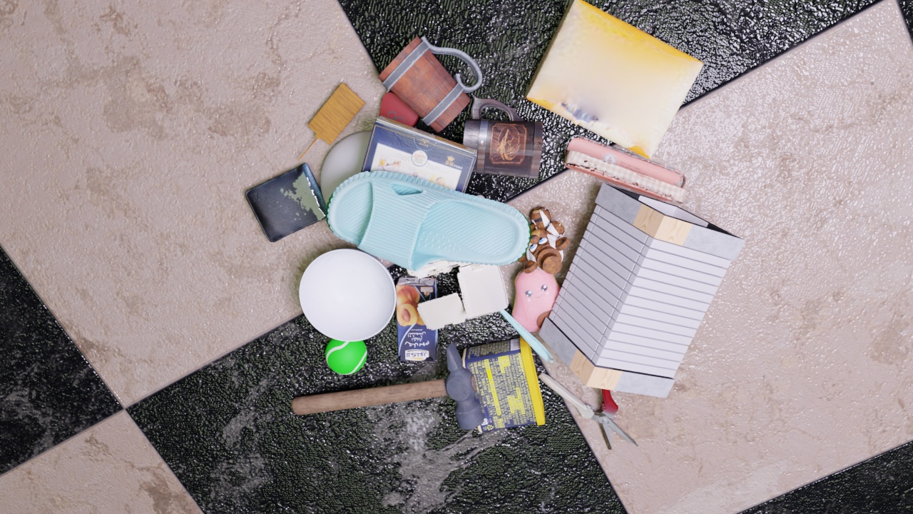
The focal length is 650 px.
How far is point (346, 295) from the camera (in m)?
0.963
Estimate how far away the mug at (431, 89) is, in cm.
91.4
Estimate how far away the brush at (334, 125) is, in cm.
96.1
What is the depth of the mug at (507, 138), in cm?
93.3
